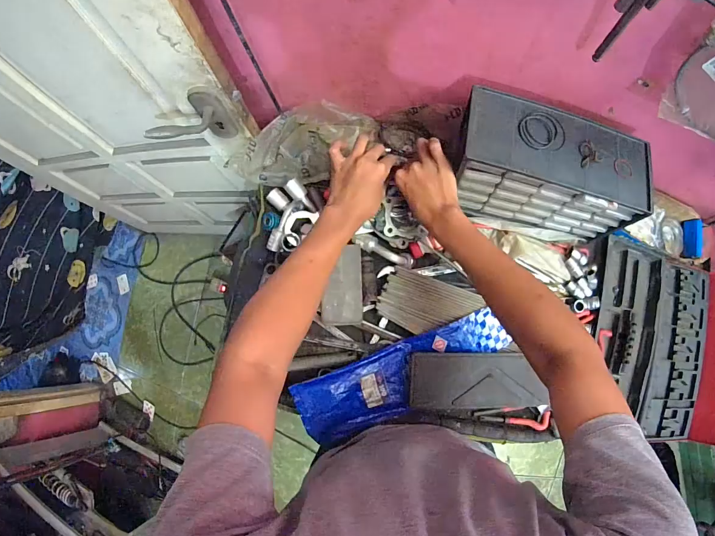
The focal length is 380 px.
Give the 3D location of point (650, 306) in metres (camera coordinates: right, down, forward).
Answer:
(0.576, 0.080, 0.568)

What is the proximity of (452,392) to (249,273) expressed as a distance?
1.289 feet

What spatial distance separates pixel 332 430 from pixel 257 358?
27.3 cm

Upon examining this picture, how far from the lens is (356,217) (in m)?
0.503

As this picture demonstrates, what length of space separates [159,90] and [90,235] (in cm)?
130.9

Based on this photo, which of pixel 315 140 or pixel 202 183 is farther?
pixel 202 183

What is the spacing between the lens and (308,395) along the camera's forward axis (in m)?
0.548

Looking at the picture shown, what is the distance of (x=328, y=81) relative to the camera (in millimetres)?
586

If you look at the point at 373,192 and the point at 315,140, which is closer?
the point at 373,192

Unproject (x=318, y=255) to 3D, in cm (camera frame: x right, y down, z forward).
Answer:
(-4.7, -1.5, 45.3)

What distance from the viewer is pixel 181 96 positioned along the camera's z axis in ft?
1.648

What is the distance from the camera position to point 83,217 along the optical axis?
1292 mm

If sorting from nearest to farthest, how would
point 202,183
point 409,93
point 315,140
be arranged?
point 409,93 → point 315,140 → point 202,183

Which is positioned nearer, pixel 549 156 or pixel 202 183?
pixel 549 156

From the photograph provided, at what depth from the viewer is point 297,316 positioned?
1.335 feet

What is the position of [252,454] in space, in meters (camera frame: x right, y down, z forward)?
(-0.086, 0.151, 0.268)

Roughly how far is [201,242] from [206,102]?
1.080 metres

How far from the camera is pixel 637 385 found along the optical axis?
0.543 m

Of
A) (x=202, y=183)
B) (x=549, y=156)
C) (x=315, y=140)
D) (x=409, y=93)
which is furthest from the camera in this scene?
(x=202, y=183)

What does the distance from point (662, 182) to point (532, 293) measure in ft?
1.675

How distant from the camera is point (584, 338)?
314mm

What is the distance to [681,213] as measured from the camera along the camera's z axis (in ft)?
1.874

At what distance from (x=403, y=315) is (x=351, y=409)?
171 millimetres
